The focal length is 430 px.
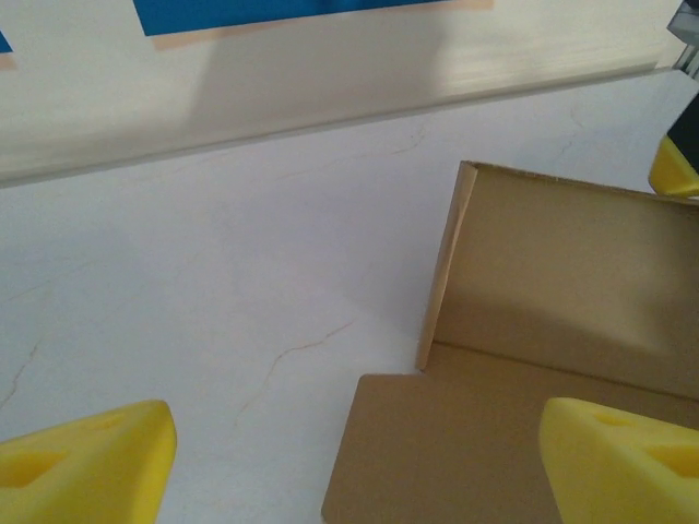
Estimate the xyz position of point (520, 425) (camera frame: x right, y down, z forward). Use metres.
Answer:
(0.133, 0.128, 0.332)

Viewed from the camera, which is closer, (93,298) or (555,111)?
(93,298)

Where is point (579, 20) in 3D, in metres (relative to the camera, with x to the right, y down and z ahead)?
(0.317, -0.333, 0.587)

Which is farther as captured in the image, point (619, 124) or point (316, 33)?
point (619, 124)

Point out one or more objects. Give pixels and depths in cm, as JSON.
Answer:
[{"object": "box", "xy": [546, 294], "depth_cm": 32.1}]

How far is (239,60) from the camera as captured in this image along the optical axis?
49.1 centimetres

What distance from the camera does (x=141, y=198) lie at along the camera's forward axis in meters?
0.478

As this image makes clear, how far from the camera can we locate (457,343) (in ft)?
1.216

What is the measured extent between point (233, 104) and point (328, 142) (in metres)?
0.126

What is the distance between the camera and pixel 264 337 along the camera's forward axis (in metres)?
0.376

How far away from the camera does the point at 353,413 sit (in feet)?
1.101

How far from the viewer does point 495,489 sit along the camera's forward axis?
0.304 metres

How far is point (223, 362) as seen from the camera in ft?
1.186

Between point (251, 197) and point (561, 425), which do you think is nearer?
point (561, 425)

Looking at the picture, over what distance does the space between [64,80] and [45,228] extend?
15.9 cm

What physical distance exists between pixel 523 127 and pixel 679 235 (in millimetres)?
338

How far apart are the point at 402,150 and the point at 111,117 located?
0.346m

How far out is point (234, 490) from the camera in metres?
0.302
